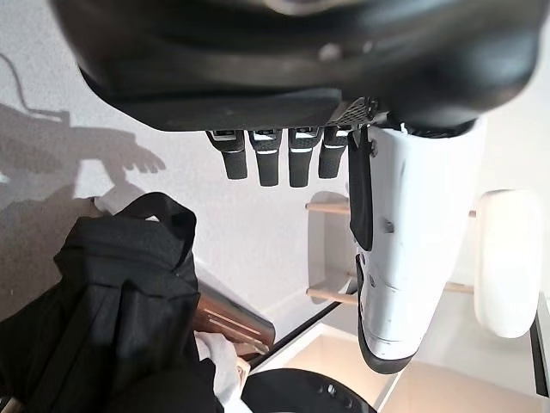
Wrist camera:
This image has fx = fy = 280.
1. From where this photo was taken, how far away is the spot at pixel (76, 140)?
507 mm, roughly.
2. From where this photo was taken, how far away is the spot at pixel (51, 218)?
487 mm, roughly.
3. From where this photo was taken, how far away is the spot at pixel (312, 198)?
1066 mm, roughly.
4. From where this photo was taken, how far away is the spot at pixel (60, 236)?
498 mm, roughly.
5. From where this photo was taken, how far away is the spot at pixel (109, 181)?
543 mm, roughly.
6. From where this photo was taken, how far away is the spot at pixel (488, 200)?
777 mm, roughly.
